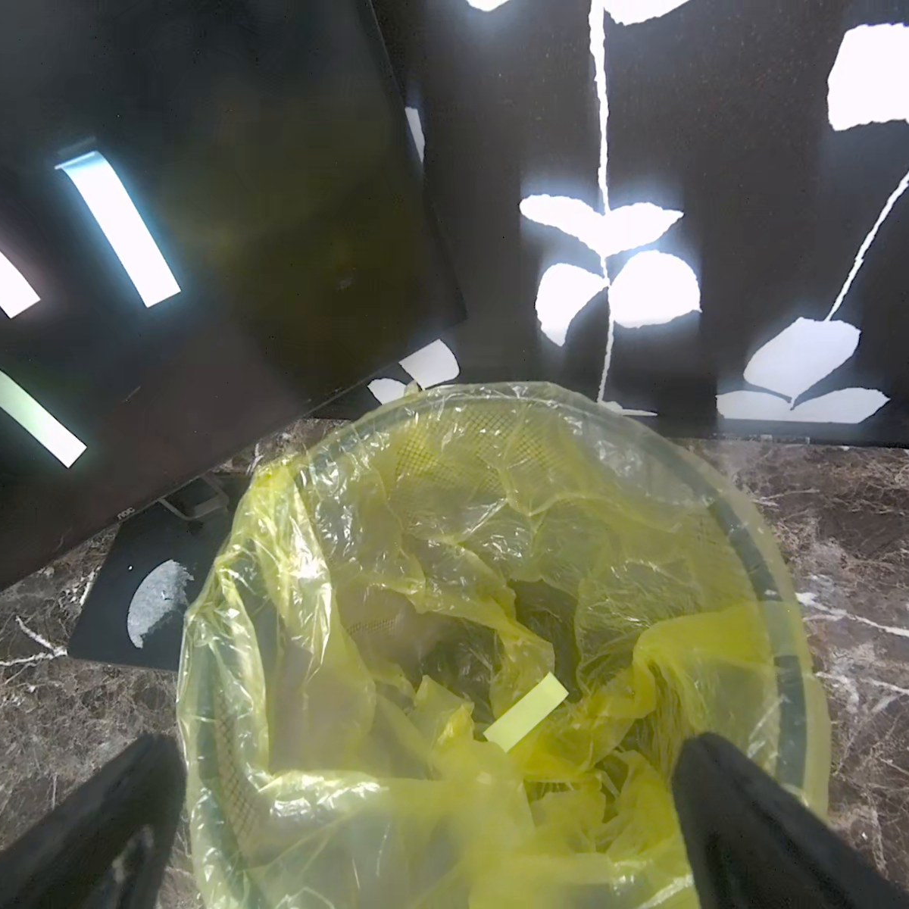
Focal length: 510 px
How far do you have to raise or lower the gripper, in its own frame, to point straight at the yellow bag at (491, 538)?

11.0 cm down.

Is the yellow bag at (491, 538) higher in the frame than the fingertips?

Yes.

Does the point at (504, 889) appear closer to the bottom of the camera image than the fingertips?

Yes.

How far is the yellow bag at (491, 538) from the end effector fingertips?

26.1 cm.

